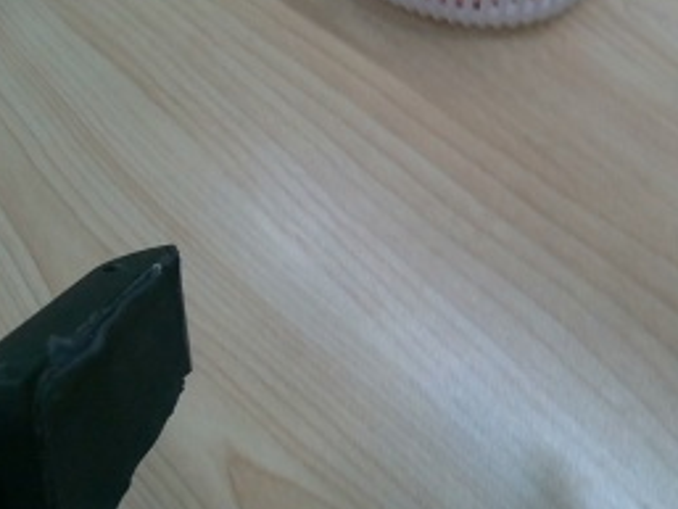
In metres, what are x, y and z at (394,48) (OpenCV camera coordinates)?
(0.023, -0.085, 0.232)

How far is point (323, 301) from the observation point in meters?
0.18

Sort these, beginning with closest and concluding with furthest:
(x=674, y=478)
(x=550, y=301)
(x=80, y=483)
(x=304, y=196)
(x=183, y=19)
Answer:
1. (x=80, y=483)
2. (x=674, y=478)
3. (x=550, y=301)
4. (x=304, y=196)
5. (x=183, y=19)

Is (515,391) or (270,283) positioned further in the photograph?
(270,283)

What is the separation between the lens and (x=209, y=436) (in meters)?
0.16

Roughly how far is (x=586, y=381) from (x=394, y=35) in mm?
157

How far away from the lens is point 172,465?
0.526 feet

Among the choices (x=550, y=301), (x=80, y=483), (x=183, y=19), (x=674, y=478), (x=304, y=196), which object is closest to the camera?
(x=80, y=483)

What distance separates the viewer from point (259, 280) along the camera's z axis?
0.18m

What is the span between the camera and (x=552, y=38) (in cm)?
22.5

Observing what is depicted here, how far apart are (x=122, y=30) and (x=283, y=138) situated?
102 mm

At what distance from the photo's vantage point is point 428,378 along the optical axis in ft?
0.53

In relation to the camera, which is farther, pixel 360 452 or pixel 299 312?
pixel 299 312

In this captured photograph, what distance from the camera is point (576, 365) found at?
0.519 feet

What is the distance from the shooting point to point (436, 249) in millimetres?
183

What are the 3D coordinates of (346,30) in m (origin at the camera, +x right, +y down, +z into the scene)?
(0.004, -0.095, 0.241)

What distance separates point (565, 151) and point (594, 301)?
5.9cm

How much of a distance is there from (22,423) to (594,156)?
0.613 feet

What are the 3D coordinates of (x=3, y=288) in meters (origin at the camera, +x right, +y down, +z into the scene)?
(-0.107, 0.011, 0.196)

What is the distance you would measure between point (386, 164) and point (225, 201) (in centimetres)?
5.7

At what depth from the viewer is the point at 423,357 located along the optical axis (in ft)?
0.54

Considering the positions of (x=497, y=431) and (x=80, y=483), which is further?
(x=497, y=431)

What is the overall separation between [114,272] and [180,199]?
0.12 m
